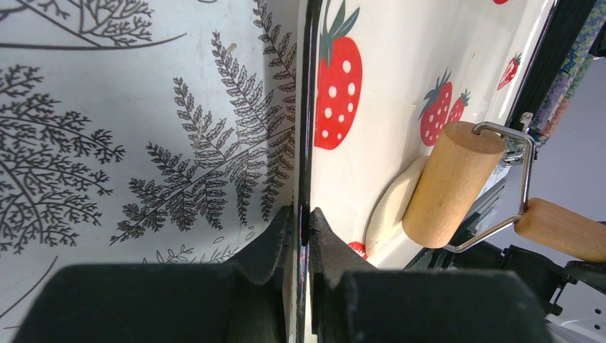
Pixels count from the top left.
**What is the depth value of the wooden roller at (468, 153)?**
It's about 19.2 centimeters away.

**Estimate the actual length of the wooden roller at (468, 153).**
Probably 9.1 centimeters.

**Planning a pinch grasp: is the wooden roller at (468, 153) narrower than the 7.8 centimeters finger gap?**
yes

